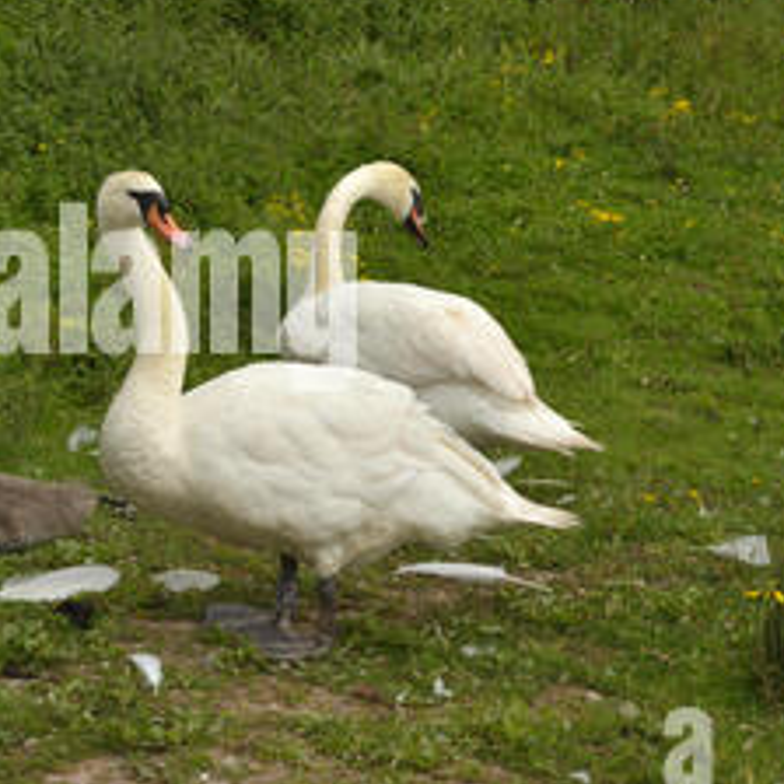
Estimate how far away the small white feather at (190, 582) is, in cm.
857.8
